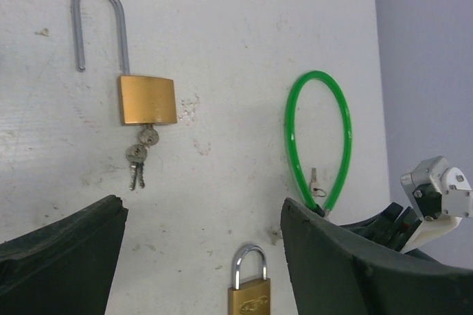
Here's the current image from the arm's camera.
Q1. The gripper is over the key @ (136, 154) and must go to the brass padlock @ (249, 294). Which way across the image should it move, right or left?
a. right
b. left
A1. a

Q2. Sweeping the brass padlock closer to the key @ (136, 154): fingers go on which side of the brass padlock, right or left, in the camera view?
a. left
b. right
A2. b

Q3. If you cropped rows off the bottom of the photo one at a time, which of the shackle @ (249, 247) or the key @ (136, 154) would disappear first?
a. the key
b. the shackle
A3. b

